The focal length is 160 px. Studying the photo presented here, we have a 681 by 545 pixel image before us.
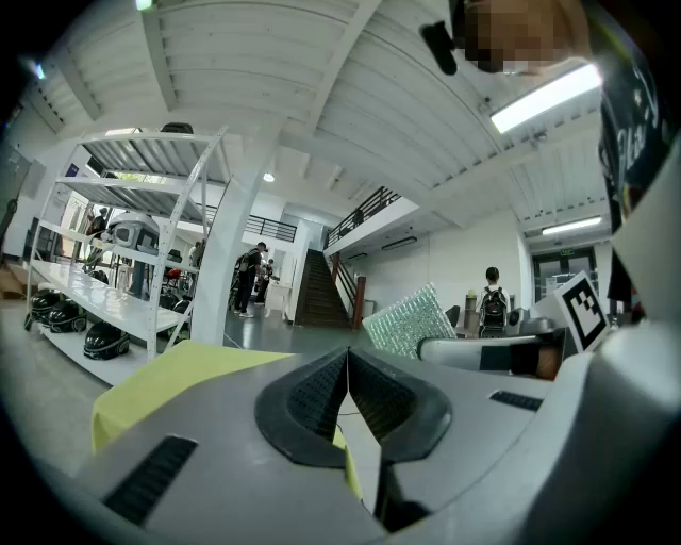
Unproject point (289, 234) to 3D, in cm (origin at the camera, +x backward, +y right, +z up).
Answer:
(-615.8, -217.2, 141.6)

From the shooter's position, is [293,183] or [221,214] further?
[293,183]

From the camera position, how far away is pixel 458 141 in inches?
50.99

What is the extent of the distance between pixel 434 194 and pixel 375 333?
8.798ft

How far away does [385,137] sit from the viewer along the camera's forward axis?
1521 mm

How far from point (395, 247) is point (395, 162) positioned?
2.560m

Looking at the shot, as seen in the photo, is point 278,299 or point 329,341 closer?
point 329,341

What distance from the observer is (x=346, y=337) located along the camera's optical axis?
2820 mm

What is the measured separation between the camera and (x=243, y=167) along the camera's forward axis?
115.0cm

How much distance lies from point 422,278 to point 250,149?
12.215 feet

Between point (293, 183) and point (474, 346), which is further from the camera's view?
point (293, 183)

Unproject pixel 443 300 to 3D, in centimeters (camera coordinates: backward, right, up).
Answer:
(-287.2, 197.4, -61.6)

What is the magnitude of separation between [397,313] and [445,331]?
49 millimetres

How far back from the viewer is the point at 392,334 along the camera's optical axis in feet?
0.497

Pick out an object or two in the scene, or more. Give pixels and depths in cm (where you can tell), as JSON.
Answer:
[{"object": "scrubber", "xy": [412, 320], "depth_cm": 14.6}, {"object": "hall", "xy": [252, 280]}]

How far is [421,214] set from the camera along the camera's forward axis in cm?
257.9

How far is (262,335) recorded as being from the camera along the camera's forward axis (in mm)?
2077

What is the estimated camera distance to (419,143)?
1.486 metres
